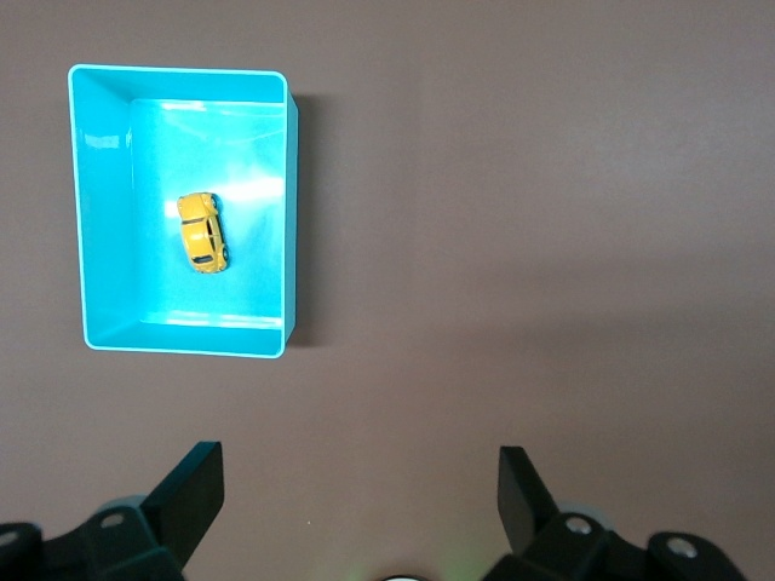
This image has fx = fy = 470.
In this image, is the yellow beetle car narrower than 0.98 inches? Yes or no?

No

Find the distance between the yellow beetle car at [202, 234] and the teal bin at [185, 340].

5.4 inches

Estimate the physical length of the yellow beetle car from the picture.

4.0 inches

